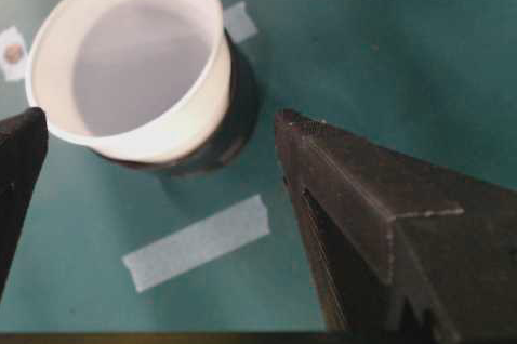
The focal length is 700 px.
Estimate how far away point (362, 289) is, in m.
0.119
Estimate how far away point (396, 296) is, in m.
0.094
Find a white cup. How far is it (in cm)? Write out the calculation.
Location: (129, 68)
Edge pixels: (28, 61), (230, 61)
Size in the image = 230 - 28 = 202 px
Real size ≈ 7.9 cm
Depth = focal length × real size / size in the image = 700 × 7.9 / 202 = 27.4 cm
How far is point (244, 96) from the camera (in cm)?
30.3
